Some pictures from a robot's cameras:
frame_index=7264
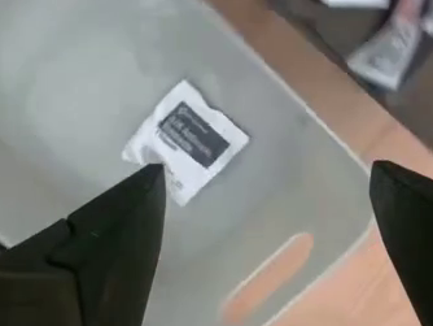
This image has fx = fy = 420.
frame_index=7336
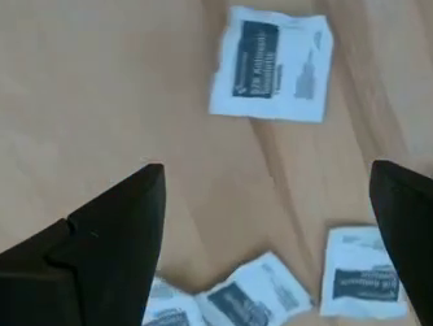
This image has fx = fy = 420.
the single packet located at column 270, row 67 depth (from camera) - 19.6 centimeters.
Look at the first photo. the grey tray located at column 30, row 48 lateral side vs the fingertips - Left.
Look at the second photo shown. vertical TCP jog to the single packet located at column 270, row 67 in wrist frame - Up by 0.4 centimeters.
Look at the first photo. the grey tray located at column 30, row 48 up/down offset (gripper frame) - Up by 0.8 centimeters.
